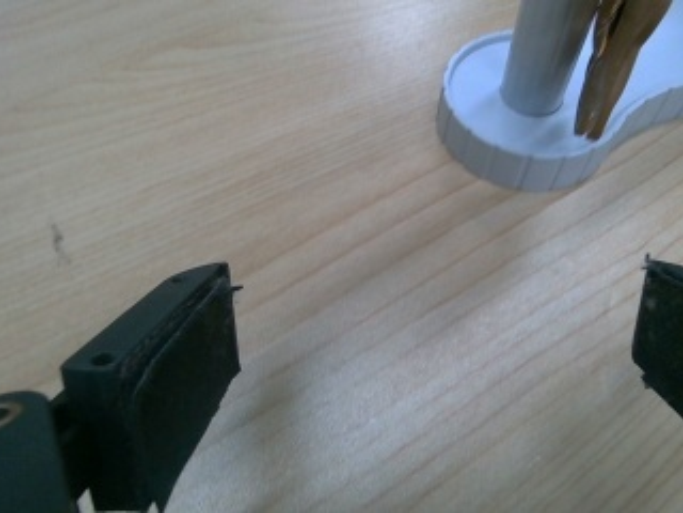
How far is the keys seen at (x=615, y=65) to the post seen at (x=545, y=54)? 2.8 cm
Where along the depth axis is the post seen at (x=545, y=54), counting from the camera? 12.3 cm
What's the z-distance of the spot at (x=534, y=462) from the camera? 10.4 cm
